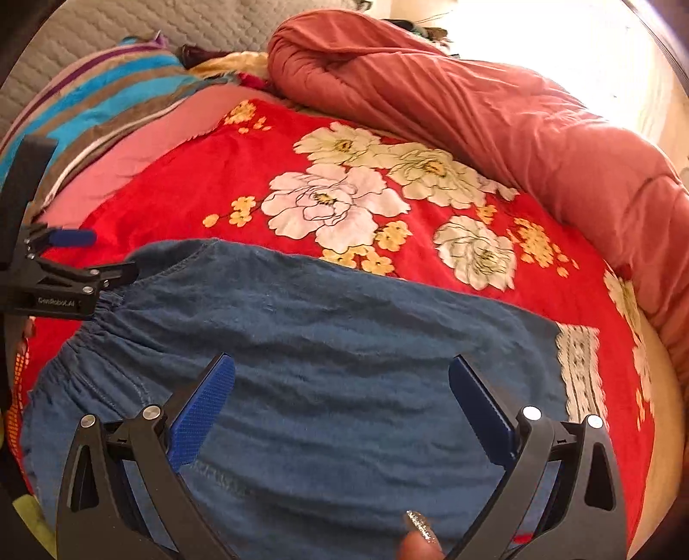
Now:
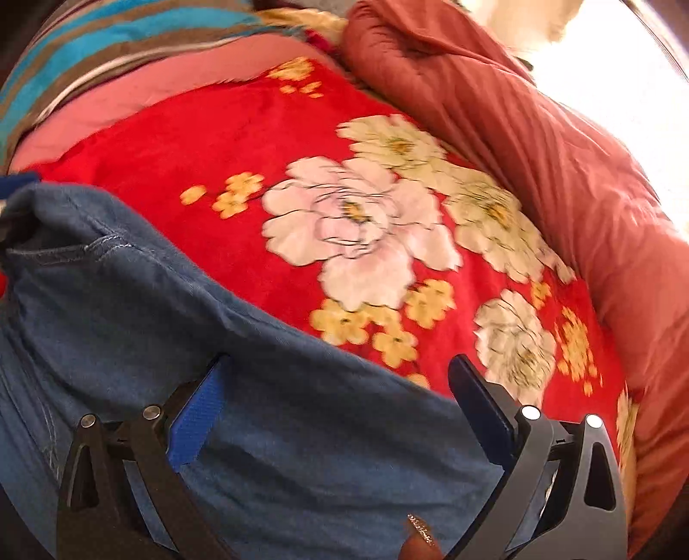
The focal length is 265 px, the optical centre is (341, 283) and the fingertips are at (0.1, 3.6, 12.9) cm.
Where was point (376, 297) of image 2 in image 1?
[355, 241]
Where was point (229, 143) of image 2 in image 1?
[220, 181]
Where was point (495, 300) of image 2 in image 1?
[445, 225]
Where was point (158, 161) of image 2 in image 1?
[171, 209]
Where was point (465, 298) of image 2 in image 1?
[419, 228]
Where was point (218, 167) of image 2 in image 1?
[221, 199]
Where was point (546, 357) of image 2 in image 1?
[505, 253]
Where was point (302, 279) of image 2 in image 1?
[304, 245]
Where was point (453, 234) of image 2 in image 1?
[399, 192]
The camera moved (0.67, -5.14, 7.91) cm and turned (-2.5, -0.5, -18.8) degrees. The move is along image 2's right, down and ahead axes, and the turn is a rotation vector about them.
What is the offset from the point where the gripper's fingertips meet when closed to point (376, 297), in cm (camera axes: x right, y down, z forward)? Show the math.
Match in image 1: (355, 241)
Lens distortion: small
Corrected for the turn = (355, 241) rotated by (2.5, 0.5, 18.8) degrees = (372, 236)
Shift in y = 236 - 297 = -61 px
Pixels from centre = 236 - 283 = -47 px
Depth = (focal length * move down - pixels from centre * move ahead) / shift = (265 * (-5.14) - (-47) * 7.91) / (-61) = (-1362.1 - (-371.77)) / (-61) = -990.33 / (-61) = 16.2 cm
Right of the camera = (x - centre x) * depth / focal length = (376 - 341) * 16.2 / 265 = 2.1 cm
Down from the camera = (y - centre y) * depth / focal length = (297 - 283) * 16.2 / 265 = 0.9 cm
Offset = (right, down, depth) - fingertips = (2.1, 0.9, 16.2) - (0.1, 3.6, 12.9) = (2.0, -2.7, 3.3) cm
Between the fingers? no
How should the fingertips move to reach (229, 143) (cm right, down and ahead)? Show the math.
Match in image 1: (220, 181)
Lens distortion: too large to triangulate
Depth by eye ≈ 21.2 cm
Right of the camera ≈ -10.8 cm
Down from the camera ≈ -13.4 cm
Offset = (right, down, depth) - fingertips = (-10.8, -13.4, 21.2) - (0.1, 3.6, 12.9) = (-10.9, -17.0, 8.3) cm
Between the fingers? no
